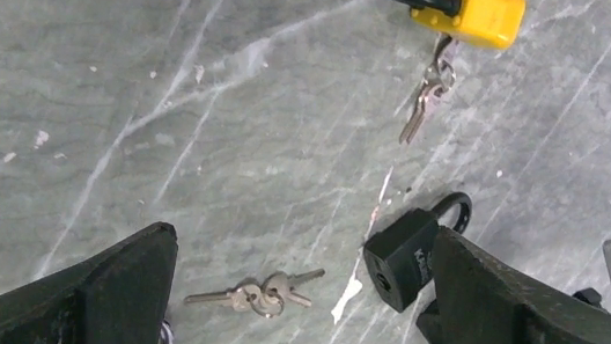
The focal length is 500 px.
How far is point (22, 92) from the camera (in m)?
0.182
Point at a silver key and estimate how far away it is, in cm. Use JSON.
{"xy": [279, 285], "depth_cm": 29.4}
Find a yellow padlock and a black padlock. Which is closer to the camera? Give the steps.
Yellow padlock: pixel (473, 11), depth: about 23.5 cm
Black padlock: pixel (398, 248), depth: about 30.8 cm
Compare the depths: 23.5 < 30.8
Closer: yellow padlock
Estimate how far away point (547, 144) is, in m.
0.407
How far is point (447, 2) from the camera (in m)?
0.233
